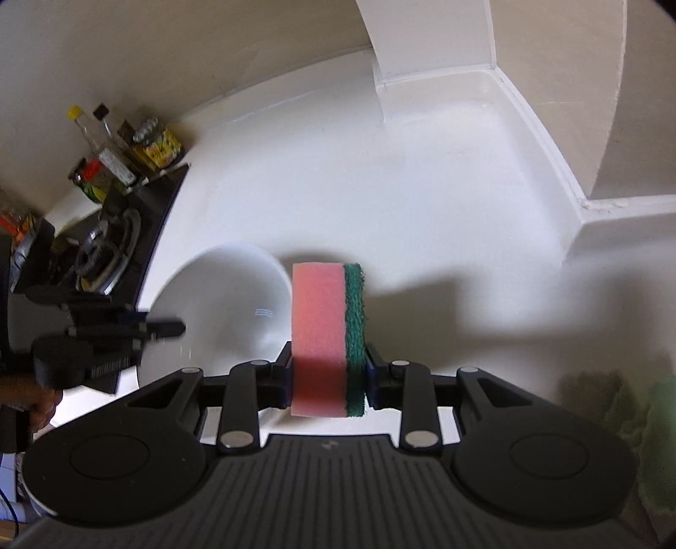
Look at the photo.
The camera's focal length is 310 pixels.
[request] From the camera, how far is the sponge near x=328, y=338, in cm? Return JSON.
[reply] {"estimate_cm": 11.7}
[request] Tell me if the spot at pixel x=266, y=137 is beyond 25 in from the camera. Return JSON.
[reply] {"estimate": false}
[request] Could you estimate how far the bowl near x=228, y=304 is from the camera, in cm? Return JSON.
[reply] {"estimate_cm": 26.2}
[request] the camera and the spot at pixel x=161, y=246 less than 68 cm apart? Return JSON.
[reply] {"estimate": true}
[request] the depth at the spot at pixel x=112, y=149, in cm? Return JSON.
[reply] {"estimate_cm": 49.3}
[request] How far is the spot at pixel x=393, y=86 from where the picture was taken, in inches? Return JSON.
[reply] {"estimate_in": 13.2}
